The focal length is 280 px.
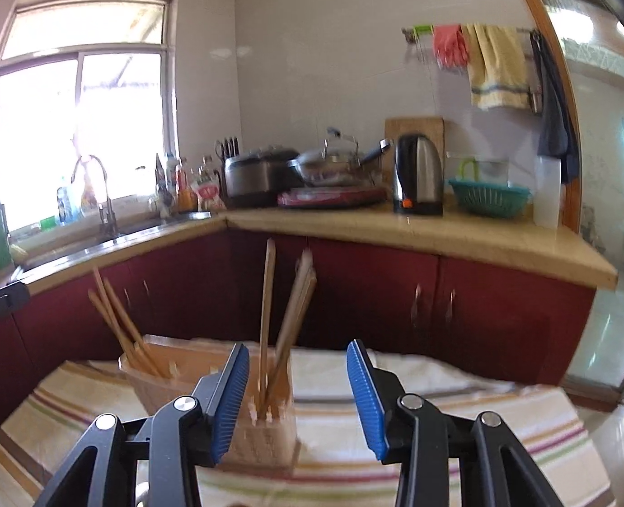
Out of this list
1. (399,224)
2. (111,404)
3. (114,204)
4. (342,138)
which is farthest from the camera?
(114,204)

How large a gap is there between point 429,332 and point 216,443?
62.5 cm

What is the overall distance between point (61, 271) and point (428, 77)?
141.4 cm

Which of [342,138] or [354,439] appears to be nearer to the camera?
[354,439]

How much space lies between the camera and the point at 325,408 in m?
0.356

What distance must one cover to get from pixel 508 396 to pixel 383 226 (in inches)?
17.17

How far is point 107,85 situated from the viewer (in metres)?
0.985

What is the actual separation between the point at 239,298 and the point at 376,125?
0.937 meters

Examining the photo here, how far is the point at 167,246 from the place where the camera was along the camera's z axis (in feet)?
2.554

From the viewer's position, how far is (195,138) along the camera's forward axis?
1392 mm

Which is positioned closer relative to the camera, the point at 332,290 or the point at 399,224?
the point at 399,224

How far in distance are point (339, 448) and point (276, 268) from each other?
2.082 feet

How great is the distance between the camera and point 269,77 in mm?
1381

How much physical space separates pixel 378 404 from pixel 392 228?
0.552m

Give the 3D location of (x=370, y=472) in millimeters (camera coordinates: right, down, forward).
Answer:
(73, 248, 239)

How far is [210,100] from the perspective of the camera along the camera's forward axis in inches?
55.63

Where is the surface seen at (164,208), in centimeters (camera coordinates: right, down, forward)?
(-69.7, -23.2, 118.1)

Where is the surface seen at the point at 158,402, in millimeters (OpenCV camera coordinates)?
(-161, 153, 227)

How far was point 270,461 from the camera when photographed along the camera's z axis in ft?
0.776

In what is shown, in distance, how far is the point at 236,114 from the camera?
1583mm

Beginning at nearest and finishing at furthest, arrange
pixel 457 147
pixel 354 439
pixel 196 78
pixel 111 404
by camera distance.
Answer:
pixel 354 439, pixel 111 404, pixel 457 147, pixel 196 78

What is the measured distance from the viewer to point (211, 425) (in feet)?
0.207

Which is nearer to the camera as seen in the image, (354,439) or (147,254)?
(354,439)
